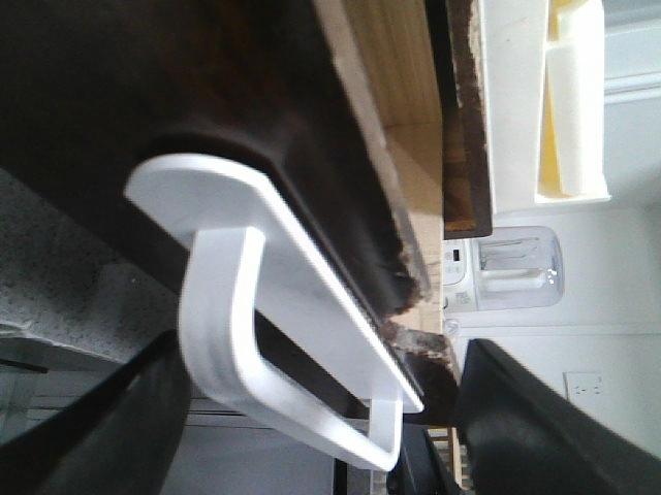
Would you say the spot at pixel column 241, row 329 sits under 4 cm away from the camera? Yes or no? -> no
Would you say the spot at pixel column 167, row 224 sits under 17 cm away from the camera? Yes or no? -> yes
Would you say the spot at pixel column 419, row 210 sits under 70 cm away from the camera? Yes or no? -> yes
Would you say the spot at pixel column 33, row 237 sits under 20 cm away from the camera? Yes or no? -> no
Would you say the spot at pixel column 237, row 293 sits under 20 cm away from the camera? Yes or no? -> yes
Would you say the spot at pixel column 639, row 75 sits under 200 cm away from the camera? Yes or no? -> yes
